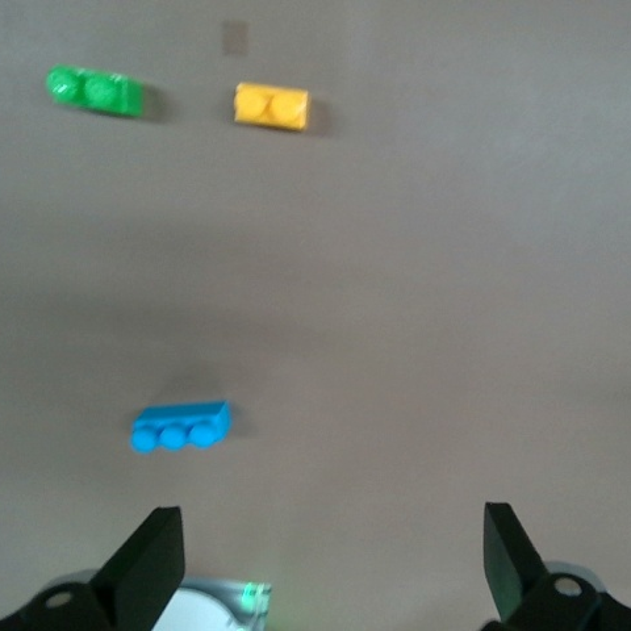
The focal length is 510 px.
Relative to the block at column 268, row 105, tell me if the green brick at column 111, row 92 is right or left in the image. Left
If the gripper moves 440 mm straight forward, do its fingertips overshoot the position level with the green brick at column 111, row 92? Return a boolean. True
